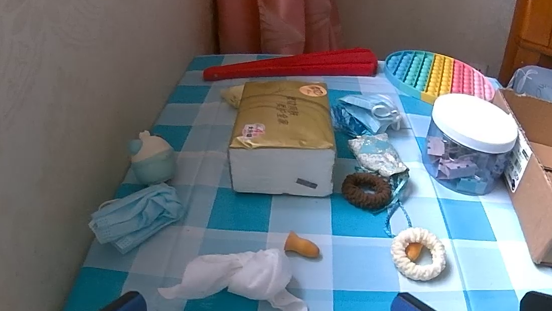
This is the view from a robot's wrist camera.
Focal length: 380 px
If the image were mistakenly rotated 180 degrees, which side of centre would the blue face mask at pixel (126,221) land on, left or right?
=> Right.
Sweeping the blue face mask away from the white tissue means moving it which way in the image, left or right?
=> Left.
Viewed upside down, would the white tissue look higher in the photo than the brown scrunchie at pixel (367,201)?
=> Yes.
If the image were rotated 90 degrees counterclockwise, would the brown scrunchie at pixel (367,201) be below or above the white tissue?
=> Above.
